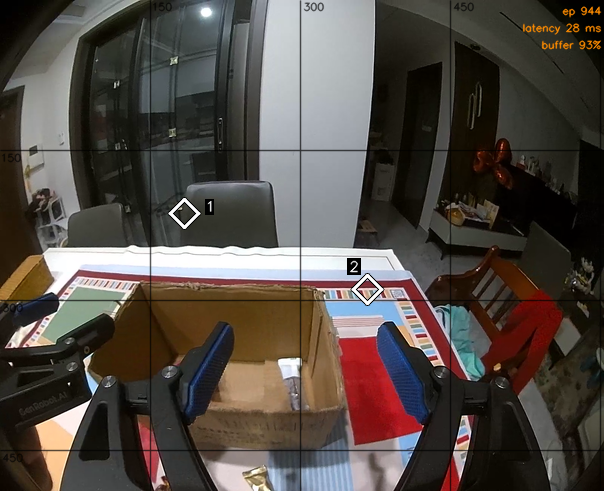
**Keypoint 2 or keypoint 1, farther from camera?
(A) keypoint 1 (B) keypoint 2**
(A)

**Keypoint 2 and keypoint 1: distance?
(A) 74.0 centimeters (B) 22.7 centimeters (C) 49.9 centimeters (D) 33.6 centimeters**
(A)

